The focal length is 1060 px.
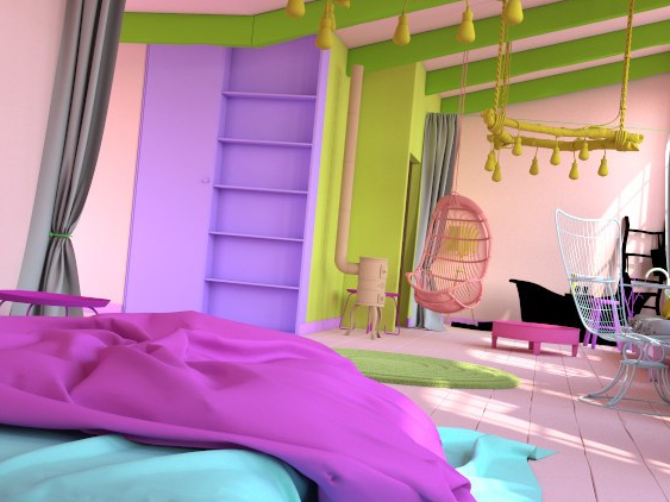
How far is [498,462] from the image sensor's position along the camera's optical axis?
4.35m

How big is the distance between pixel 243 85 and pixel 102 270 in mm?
2385

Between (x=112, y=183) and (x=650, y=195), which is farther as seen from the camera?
(x=650, y=195)

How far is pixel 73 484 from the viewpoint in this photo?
7.69 ft

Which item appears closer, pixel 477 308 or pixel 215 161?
pixel 215 161

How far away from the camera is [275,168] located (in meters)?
10.6

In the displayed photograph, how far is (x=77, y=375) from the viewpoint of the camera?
2.99 meters

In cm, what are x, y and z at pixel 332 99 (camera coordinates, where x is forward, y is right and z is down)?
(1093, -3, -157)

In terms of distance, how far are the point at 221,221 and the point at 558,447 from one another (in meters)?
6.30

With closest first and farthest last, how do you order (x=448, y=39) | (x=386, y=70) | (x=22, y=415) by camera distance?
(x=22, y=415) < (x=448, y=39) < (x=386, y=70)

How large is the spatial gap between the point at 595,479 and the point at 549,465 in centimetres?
26

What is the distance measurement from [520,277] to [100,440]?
42.8 ft

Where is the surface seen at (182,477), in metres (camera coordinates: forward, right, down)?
(2.44, -0.35, 0.53)

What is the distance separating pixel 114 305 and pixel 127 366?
798 centimetres

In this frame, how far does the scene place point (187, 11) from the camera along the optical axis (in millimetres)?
9639

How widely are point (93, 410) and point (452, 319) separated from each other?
1298 cm

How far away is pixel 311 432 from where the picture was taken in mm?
2748

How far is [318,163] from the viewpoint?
10525 mm

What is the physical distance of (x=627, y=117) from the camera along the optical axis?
1506cm

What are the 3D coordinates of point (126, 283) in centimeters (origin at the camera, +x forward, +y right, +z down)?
(1064, -212, 33)

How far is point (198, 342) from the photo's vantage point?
3.38 m

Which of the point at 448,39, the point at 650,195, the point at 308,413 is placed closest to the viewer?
the point at 308,413

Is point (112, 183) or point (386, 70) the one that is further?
point (386, 70)
